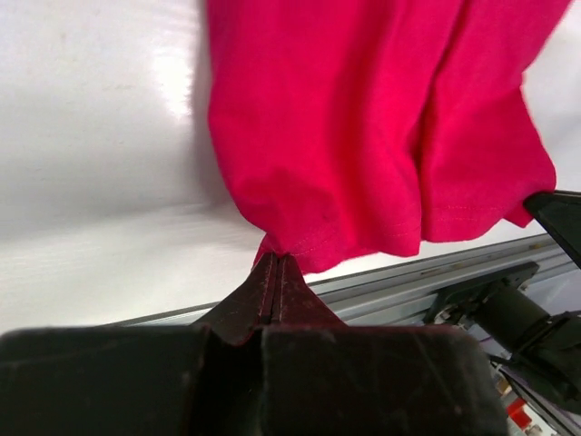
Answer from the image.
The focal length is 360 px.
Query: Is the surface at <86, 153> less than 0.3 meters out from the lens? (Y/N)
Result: Y
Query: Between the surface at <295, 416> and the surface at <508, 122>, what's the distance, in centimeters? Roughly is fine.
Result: approx. 24 centimeters
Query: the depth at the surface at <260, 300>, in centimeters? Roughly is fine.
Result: approx. 9 centimeters
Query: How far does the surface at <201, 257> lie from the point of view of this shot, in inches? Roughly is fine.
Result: approx. 7 inches
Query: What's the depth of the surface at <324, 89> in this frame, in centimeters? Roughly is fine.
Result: approx. 16 centimeters
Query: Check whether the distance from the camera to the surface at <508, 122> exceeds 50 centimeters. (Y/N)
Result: N
